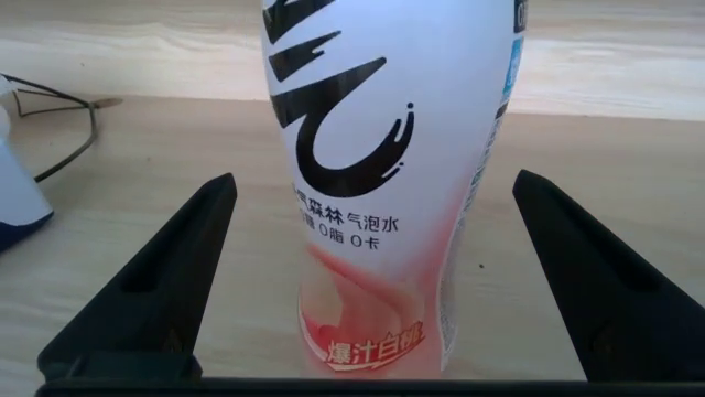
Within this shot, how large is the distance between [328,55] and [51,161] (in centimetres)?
41.9

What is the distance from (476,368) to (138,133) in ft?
1.39

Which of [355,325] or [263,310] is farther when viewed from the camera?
[263,310]

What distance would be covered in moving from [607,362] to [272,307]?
164 mm

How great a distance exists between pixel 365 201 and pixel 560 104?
1.431 ft

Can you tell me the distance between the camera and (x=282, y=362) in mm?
178

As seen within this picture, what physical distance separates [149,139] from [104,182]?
9.4 cm

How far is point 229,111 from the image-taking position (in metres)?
0.47

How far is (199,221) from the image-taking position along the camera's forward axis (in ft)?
0.31

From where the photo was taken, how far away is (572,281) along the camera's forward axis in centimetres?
9.0

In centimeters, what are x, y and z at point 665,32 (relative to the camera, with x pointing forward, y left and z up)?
(37.1, -32.4, 17.2)

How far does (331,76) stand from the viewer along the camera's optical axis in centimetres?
7.3

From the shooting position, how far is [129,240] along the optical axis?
0.26 meters

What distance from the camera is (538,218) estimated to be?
106 mm

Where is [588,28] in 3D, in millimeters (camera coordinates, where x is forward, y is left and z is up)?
(381, -252, 182)

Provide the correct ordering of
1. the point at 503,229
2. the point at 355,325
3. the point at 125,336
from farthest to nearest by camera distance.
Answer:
the point at 503,229
the point at 355,325
the point at 125,336

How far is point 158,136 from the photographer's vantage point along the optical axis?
41.2 centimetres

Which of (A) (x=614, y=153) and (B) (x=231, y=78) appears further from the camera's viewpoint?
(B) (x=231, y=78)

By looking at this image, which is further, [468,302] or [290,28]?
[468,302]

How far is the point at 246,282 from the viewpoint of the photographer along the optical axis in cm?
22.1

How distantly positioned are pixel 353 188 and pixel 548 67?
1.383ft

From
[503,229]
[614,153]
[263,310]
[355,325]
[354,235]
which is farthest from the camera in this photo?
[614,153]

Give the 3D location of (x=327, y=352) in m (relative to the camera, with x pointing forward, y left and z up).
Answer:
(0.128, 0.008, -0.053)
